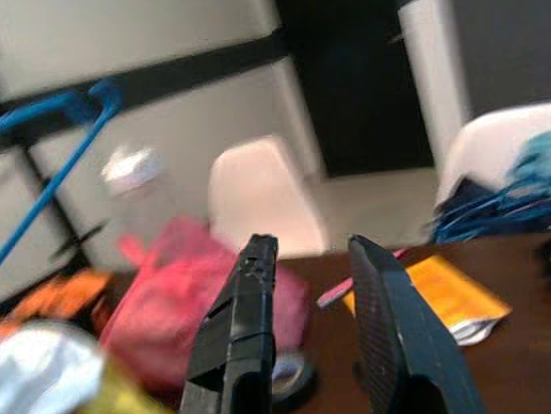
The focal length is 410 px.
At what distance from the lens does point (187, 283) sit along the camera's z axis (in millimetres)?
375

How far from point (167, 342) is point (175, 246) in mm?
101

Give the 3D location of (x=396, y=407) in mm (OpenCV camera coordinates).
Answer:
(20, 33, 68)

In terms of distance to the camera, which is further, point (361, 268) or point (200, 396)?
point (361, 268)

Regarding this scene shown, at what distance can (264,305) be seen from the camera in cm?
7.9

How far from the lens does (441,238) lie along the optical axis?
0.68 meters

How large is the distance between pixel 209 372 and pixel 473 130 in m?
0.85

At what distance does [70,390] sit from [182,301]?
0.14 meters

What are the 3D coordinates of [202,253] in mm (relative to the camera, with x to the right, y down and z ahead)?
(-77, 48, 424)

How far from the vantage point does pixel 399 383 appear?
0.218ft

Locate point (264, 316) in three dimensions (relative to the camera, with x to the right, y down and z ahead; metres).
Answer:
(-0.002, 0.020, 0.077)

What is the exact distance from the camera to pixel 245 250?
96 mm

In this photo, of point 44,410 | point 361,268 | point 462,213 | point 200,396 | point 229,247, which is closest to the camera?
point 200,396

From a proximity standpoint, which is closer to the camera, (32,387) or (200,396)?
(200,396)

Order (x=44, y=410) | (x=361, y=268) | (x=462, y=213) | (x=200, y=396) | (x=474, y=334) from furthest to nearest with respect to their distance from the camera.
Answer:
(x=462, y=213) → (x=474, y=334) → (x=44, y=410) → (x=361, y=268) → (x=200, y=396)

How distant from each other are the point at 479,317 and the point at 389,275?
0.970 feet

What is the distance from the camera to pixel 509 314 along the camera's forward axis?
328mm

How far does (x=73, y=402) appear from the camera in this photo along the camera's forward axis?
24.3cm

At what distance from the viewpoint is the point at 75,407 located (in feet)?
0.81

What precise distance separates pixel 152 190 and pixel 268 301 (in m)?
0.44

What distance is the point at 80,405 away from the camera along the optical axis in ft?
0.81

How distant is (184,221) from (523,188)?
52.4 cm
